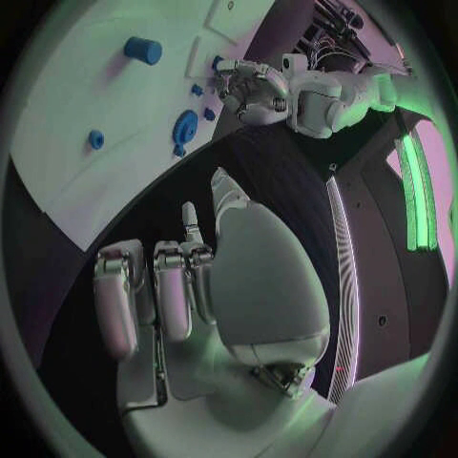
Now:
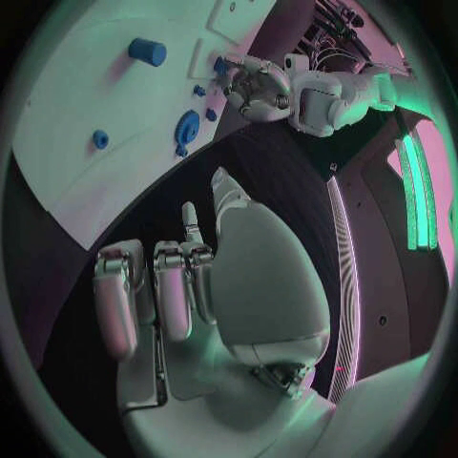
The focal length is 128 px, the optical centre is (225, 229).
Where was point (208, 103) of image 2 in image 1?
[206, 102]
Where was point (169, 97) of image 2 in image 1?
[166, 97]
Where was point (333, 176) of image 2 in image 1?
[332, 177]
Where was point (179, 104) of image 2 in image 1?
[177, 103]
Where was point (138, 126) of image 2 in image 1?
[136, 125]
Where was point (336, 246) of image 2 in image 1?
[335, 246]
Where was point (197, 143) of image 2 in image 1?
[196, 143]
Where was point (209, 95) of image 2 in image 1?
[207, 95]
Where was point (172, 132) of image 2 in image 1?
[169, 131]
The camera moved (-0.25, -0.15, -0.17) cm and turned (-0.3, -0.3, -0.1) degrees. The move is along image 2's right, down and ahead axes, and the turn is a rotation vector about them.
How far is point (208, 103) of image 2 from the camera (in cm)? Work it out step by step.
Same point in image 1: (206, 102)
Lens distortion: too large to triangulate
Depth ≈ 22.2 cm
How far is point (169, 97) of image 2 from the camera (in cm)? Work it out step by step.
Same point in image 1: (166, 97)
Lens distortion: too large to triangulate
Depth ≈ 13.4 cm
